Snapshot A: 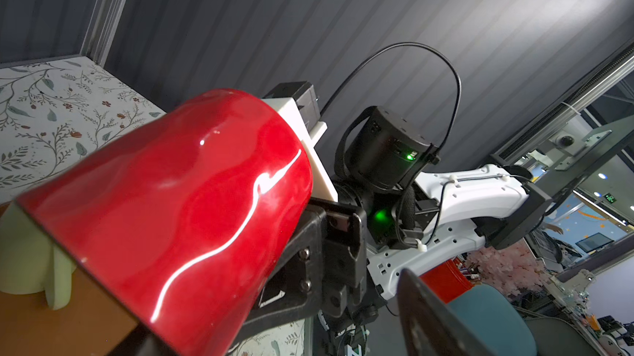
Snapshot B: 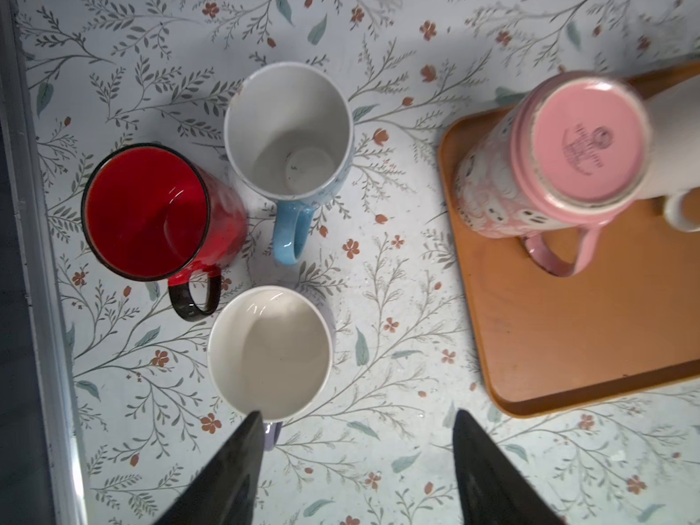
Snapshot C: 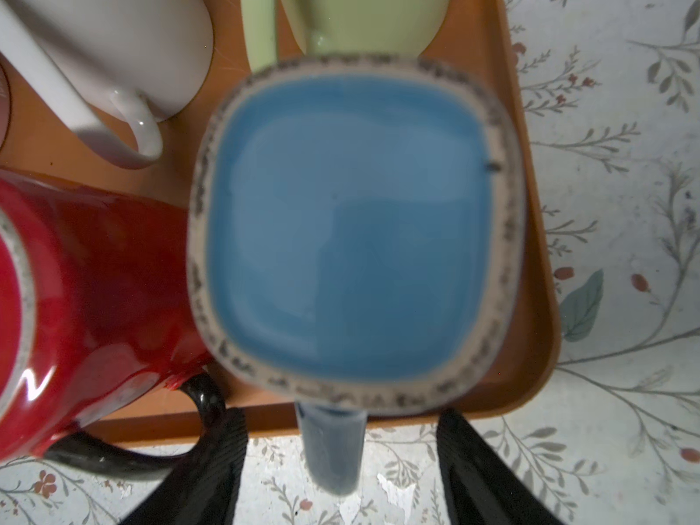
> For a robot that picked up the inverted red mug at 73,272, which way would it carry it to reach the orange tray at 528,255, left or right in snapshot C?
right
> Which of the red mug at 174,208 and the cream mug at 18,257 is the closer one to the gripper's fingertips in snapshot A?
red mug
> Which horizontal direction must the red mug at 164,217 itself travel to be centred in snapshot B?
right
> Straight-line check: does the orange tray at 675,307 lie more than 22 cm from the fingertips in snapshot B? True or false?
True.
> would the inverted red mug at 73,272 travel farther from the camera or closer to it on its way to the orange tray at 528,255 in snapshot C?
farther
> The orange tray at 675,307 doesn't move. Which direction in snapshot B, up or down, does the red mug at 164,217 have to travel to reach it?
down
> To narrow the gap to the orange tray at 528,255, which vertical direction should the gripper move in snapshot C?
up
